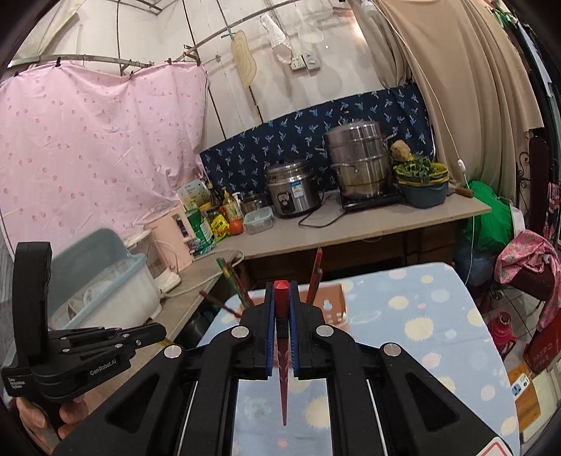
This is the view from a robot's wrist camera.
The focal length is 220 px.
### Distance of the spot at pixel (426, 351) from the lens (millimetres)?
285 millimetres.

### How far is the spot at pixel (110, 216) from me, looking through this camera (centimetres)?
68.1 centimetres.

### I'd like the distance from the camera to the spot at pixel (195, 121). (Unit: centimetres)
119.2 centimetres.

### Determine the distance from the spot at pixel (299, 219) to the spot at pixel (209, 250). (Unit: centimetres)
46.3 centimetres.

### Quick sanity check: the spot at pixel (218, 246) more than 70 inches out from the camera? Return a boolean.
False

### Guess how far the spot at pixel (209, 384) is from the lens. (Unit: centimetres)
5.1 centimetres.

